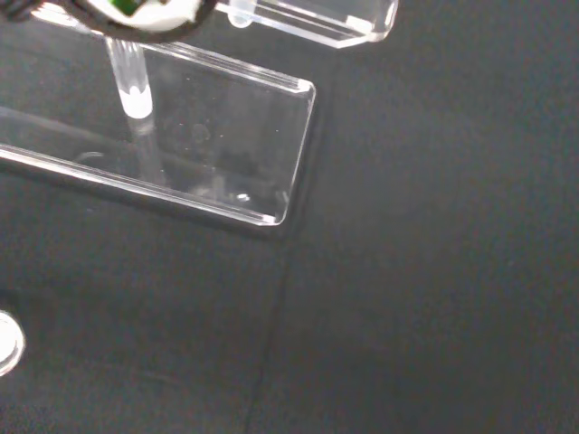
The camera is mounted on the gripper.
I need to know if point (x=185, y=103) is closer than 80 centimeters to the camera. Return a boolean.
true

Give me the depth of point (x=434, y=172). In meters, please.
0.35 meters

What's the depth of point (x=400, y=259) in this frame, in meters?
0.33 meters

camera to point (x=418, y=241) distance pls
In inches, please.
13 inches

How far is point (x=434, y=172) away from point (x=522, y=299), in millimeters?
95 millimeters

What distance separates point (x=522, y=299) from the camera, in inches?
13 inches

